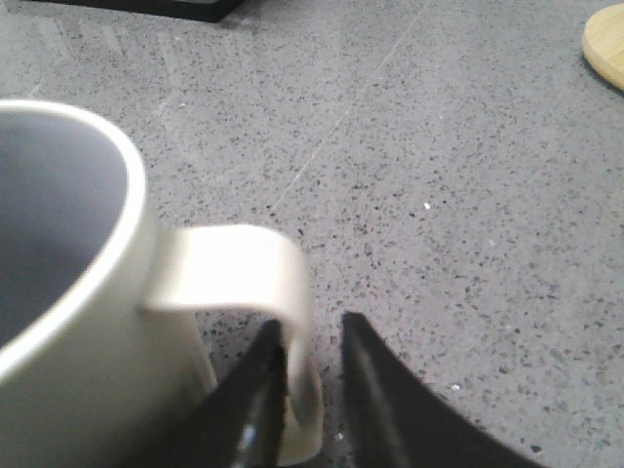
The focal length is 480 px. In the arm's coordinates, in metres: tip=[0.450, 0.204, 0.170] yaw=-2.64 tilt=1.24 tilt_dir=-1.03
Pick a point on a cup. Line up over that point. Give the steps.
Cup: at (104, 365)
Spot straight below the gripper: (330, 411)
Gap right in the image ≈ -0.020 m
Gap up in the image ≈ -0.037 m (as if seen from straight overhead; perspective puts the point's pixel above the landing spot)
Image right, in the arm's axes = (cos(yaw), sin(yaw)) = (cos(-2.64), sin(-2.64)) = (-0.877, -0.481)
Image up, in the arm's axes = (-sin(yaw), cos(yaw)) = (0.481, -0.877)
Move = gap right * image right + gap up * image up = -0.020 * (-0.877, -0.481) + (-0.037) * (0.481, -0.877) = (0.000, 0.042) m
Goal = tip + move = (0.450, 0.204) + (0.000, 0.042) = (0.450, 0.246) m
Distance to move = sqrt(0.000^2 + 0.042^2) = 0.042 m
Already lined up (within 0.02 m)? 0.042 >= 0.02, so no
